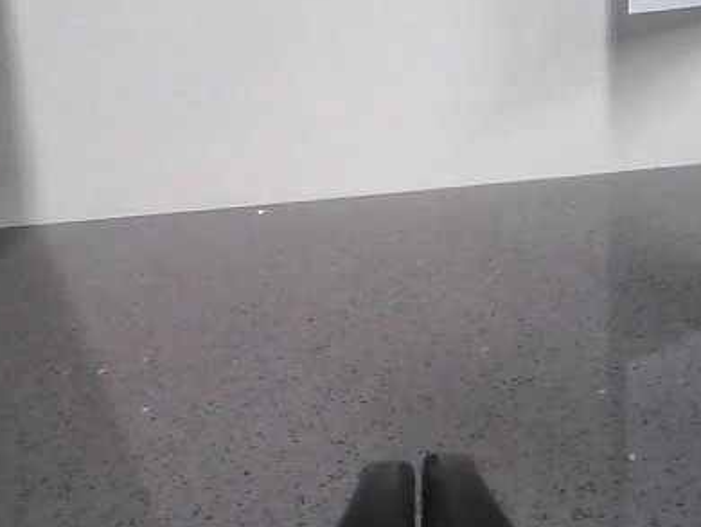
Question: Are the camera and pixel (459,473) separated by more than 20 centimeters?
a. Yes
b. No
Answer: b

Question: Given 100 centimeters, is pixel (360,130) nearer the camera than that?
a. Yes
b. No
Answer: a

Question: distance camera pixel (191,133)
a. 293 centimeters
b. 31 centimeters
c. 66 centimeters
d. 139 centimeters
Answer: c

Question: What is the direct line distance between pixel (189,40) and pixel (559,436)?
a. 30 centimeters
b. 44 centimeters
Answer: b

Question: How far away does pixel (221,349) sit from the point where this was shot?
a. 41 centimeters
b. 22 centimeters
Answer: a

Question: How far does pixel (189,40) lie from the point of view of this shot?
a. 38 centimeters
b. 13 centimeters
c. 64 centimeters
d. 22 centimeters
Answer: c

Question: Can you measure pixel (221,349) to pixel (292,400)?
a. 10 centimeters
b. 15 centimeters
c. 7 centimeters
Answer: c

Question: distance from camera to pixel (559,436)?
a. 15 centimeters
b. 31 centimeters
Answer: b

